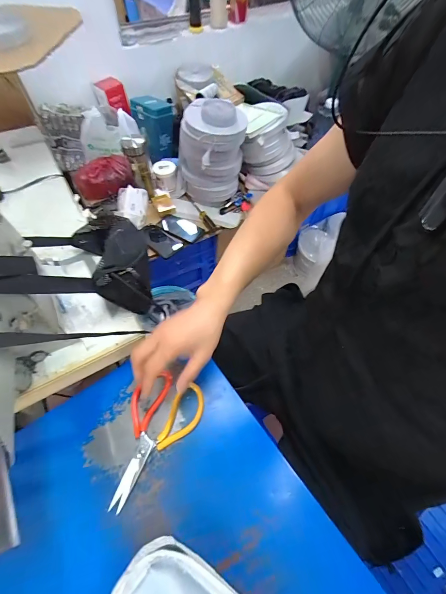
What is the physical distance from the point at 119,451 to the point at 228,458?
0.319 m

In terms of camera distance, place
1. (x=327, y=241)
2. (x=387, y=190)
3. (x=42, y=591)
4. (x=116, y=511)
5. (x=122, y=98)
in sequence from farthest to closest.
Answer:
(x=327, y=241) > (x=122, y=98) > (x=42, y=591) > (x=116, y=511) > (x=387, y=190)

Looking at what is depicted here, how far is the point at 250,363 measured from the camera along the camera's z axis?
1.836ft

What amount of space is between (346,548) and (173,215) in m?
0.908

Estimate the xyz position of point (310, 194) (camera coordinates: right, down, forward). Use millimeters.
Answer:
(130, -152, 422)

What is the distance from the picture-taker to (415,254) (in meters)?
0.218

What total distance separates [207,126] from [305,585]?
93.8 centimetres

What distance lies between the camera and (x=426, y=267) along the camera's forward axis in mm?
208

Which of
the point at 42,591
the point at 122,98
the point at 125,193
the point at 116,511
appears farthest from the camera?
the point at 122,98

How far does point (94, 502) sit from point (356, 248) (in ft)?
2.163

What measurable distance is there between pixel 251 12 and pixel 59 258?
1.269 metres

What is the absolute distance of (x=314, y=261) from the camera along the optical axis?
4.316ft

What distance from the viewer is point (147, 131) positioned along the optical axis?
949 mm

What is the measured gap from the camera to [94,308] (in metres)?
0.479

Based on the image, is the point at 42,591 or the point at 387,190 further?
the point at 42,591

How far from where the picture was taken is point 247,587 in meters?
0.358

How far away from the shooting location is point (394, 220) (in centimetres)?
24.1

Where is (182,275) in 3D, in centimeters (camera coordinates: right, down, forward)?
(-15.7, -8.3, 109.0)

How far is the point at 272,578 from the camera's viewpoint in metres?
0.368

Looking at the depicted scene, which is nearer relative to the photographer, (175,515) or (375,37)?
(175,515)

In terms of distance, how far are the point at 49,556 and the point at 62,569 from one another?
3.1 centimetres

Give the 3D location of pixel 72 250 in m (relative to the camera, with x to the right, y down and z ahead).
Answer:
(-0.294, -0.092, 0.559)

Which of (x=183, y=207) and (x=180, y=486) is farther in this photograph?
(x=183, y=207)
